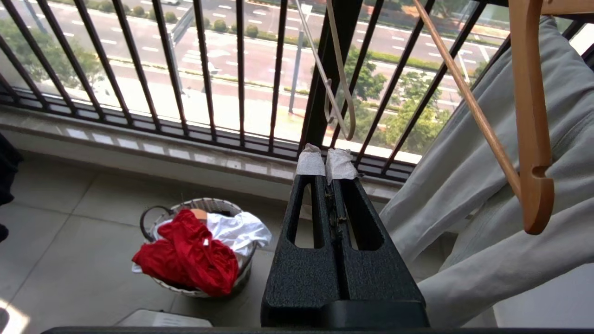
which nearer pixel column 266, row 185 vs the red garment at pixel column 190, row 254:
red garment at pixel column 190, row 254
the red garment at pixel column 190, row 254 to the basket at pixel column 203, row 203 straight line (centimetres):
24
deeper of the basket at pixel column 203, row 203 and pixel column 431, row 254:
pixel column 431, row 254
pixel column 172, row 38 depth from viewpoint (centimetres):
100
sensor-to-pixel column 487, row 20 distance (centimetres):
82
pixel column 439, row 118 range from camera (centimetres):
113
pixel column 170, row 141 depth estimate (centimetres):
139
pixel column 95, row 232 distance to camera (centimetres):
139
